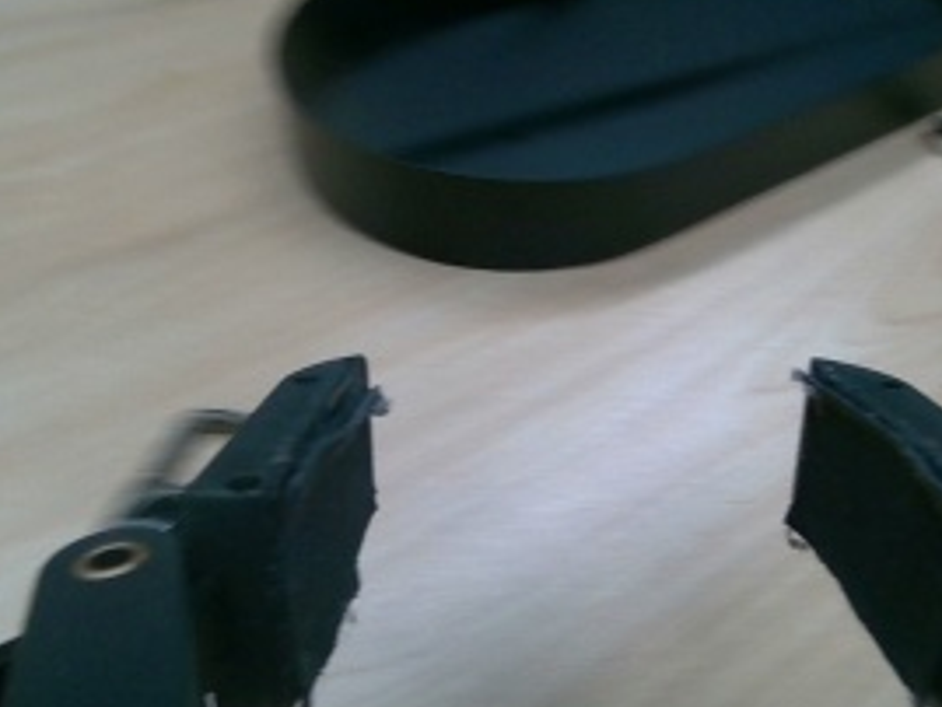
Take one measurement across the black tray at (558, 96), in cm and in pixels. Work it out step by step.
Physical size ≈ 21.9 cm
Edges: (299, 108), (933, 108)
Apparent size = 933 - 299 = 634 px
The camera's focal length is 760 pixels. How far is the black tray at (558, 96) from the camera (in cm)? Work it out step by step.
Distance from the camera = focal length * physical size / apparent size = 760 * 21.9 / 634 = 26.3 cm
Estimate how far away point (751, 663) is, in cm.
14.5
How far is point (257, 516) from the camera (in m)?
0.070
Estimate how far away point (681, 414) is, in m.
0.183
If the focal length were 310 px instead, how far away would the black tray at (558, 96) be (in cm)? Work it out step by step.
Distance from the camera = focal length * physical size / apparent size = 310 * 21.9 / 634 = 10.7 cm
